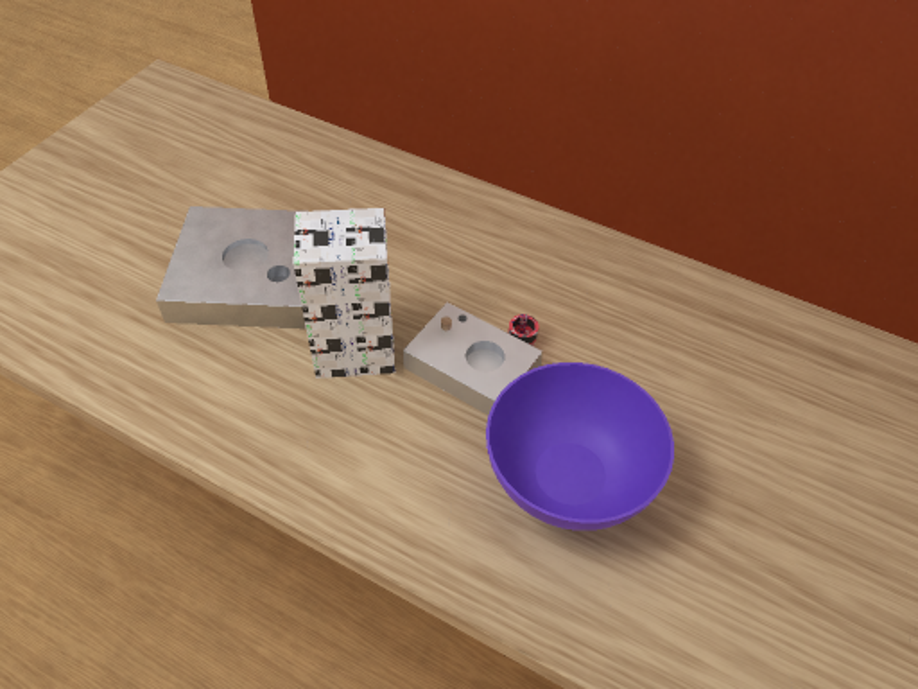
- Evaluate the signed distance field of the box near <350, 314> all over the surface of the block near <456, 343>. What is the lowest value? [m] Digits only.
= 0.010
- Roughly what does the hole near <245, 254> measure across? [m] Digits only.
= 0.051
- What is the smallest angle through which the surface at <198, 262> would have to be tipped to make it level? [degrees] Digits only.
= 0
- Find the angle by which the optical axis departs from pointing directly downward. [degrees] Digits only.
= 38
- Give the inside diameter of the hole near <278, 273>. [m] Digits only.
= 0.026
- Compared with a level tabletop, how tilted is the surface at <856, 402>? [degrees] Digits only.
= 0
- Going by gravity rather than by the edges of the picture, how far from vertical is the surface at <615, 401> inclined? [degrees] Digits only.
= 24
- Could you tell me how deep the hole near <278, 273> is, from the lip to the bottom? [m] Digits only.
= 0.017
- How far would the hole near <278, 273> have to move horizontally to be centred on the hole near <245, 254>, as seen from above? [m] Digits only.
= 0.050
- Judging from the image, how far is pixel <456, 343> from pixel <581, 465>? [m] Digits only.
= 0.181
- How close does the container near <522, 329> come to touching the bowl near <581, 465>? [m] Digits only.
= 0.077
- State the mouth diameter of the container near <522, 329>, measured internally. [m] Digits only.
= 0.024
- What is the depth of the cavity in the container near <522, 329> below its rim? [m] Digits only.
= 0.023
